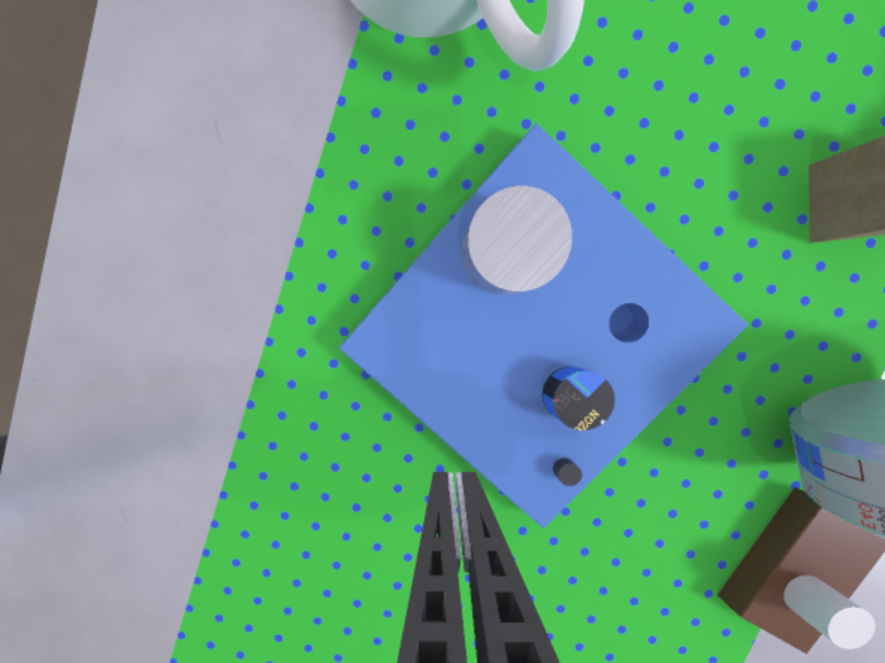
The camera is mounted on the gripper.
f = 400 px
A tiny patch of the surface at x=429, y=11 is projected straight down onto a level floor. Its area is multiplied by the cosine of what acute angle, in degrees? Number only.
86
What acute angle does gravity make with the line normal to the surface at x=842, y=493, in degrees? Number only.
89
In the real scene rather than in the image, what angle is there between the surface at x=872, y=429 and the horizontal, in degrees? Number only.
90
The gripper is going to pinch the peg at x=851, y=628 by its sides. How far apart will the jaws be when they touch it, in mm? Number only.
18
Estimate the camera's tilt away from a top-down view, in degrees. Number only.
4
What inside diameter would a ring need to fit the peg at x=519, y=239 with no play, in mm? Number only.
36
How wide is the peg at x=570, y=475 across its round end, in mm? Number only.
10
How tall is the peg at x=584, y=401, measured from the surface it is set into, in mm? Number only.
15
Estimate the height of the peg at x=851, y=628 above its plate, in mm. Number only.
19
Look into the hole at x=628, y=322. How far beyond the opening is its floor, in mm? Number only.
12
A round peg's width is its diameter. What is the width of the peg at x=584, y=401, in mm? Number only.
23
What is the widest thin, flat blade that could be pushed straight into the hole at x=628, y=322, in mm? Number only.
16
